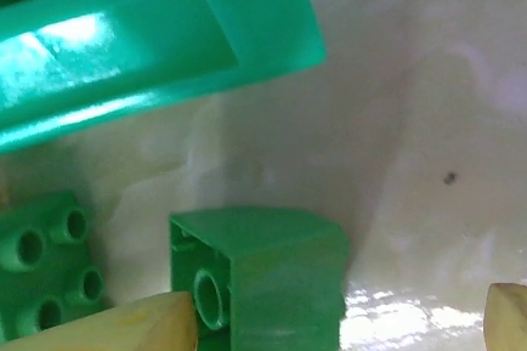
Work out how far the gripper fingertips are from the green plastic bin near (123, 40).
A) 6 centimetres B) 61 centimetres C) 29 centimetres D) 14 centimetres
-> A
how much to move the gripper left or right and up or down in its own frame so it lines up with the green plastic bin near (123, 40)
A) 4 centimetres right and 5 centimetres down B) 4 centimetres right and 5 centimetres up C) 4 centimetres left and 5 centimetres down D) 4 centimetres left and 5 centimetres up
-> D
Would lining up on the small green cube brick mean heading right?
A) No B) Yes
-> A
